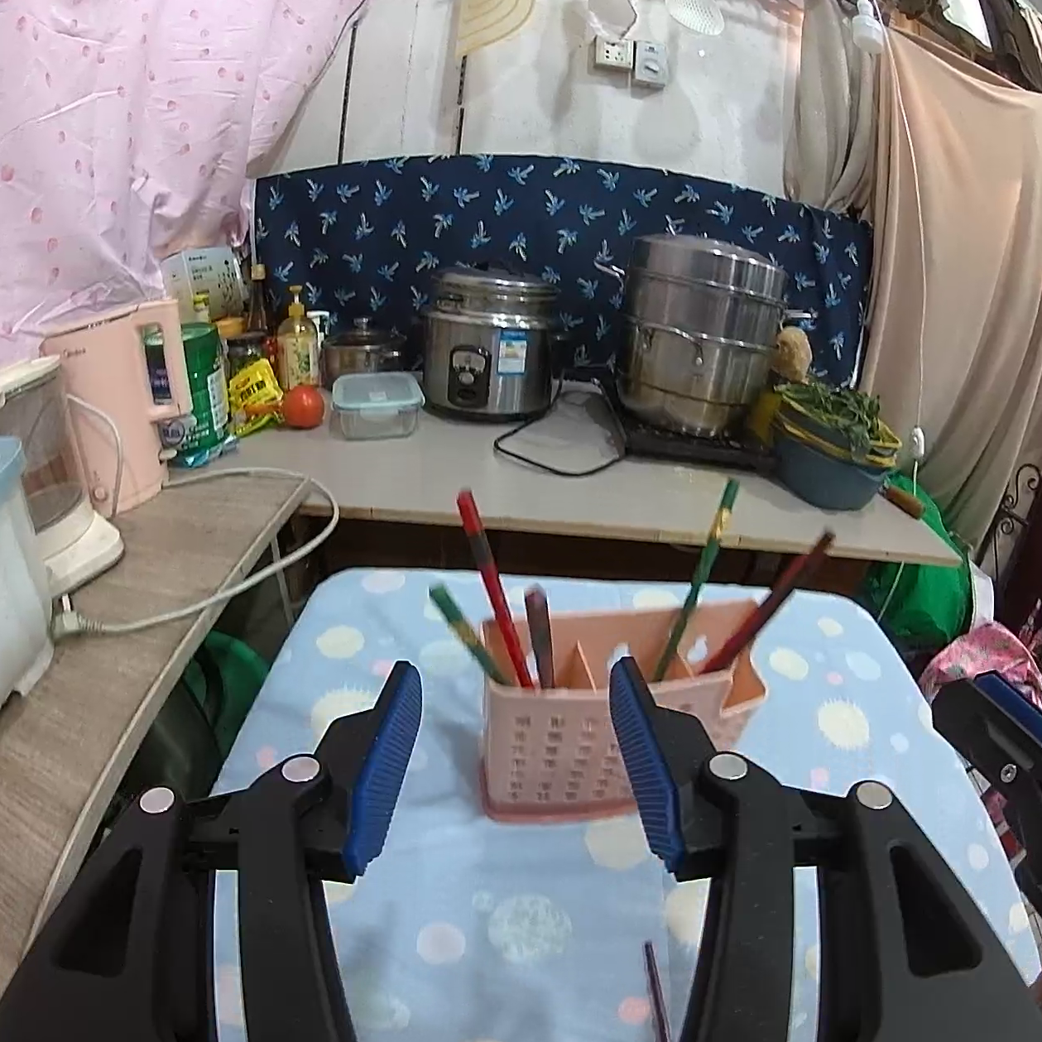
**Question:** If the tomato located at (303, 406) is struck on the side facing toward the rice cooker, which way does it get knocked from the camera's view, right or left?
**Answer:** left

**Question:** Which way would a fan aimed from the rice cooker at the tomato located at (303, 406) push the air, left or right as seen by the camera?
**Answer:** left

